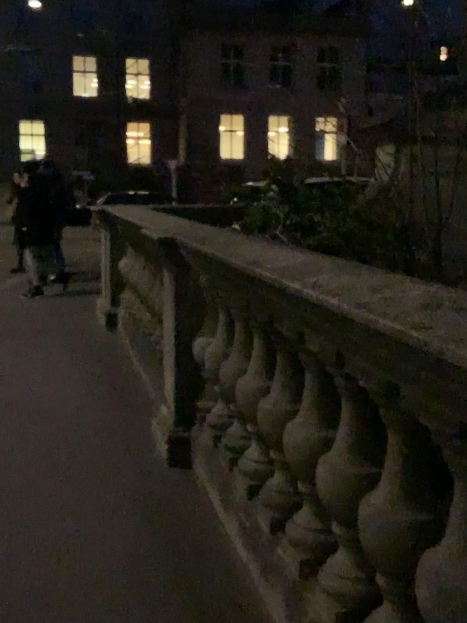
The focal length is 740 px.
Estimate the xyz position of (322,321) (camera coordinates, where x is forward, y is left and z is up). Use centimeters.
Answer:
(179, -21, -2)

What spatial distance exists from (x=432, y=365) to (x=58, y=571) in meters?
1.70

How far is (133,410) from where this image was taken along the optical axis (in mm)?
4054

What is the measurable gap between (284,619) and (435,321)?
1.20m

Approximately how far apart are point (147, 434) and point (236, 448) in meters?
1.03

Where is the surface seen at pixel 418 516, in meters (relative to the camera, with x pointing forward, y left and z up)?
(1.56, -0.38, -0.42)

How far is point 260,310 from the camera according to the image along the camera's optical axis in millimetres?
2385

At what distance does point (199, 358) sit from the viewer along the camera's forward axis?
3.34 m

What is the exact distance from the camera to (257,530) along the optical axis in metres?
2.41

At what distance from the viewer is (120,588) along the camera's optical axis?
233 centimetres

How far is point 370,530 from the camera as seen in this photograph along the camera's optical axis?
160cm

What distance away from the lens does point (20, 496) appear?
298 centimetres

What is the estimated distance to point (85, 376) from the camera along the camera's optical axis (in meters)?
4.70

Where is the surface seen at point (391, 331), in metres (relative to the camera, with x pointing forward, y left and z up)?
(1.23, -0.26, -0.03)

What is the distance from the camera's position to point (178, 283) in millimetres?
3496
